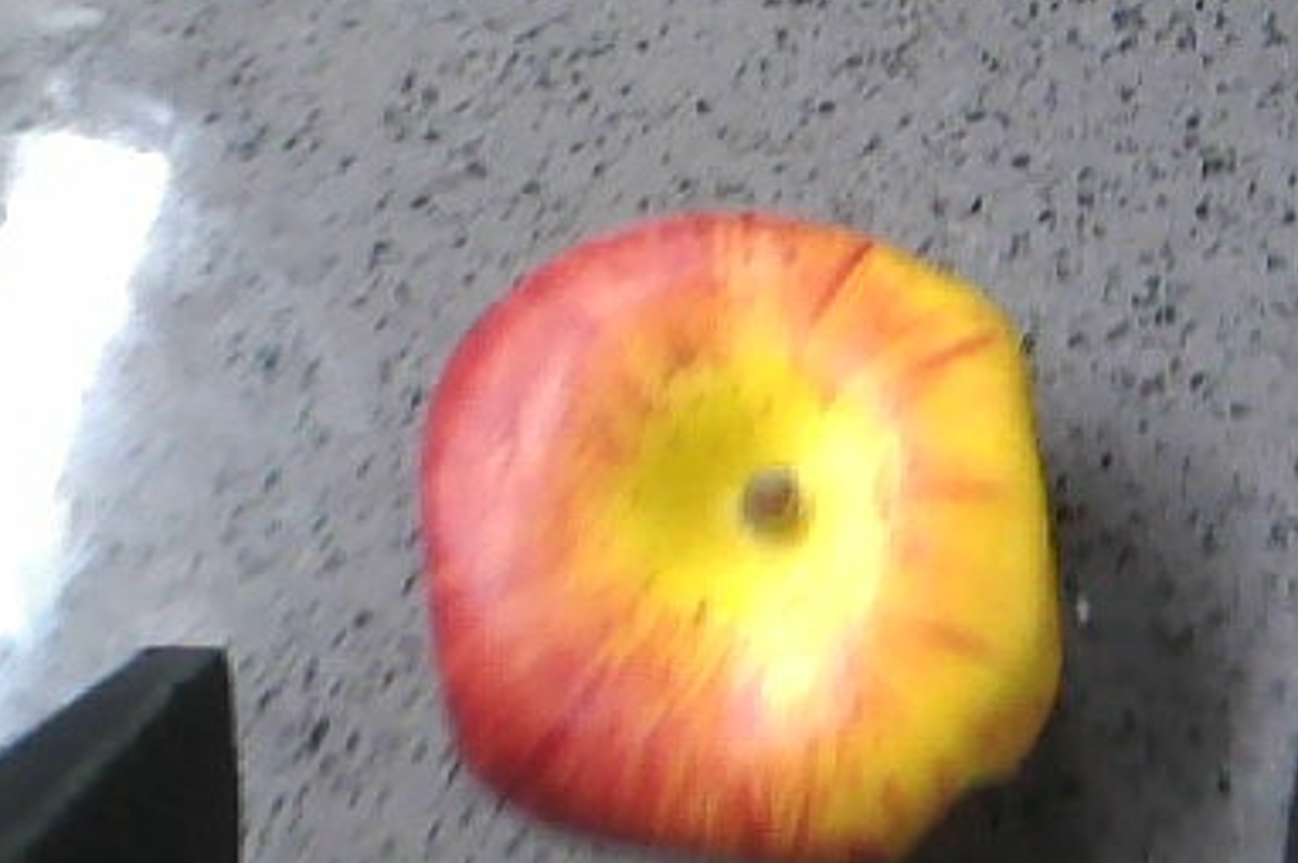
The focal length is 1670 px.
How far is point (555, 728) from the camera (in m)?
0.15
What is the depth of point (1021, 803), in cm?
20.9
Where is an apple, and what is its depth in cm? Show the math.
Location: (739, 538)
Opposite edges: (739, 215), (739, 857)
Span in pixels = 857 − 215 = 642 px
Real span ≈ 6.1 cm
Distance = focal length × real span / span in pixels = 1670 × 6.1 / 642 = 15.9 cm
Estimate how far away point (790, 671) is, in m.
0.15
